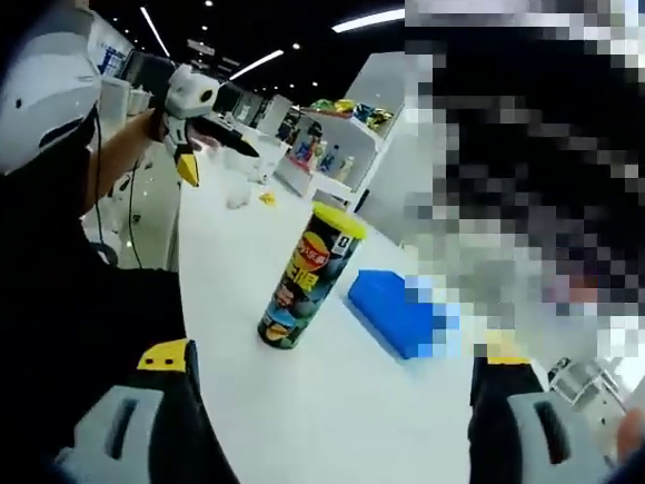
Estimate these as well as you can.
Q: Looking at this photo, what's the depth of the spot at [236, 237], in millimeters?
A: about 552 millimeters
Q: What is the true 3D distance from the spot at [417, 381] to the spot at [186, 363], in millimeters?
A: about 429 millimeters
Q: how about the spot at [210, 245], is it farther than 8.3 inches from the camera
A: yes
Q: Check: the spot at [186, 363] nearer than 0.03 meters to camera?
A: no
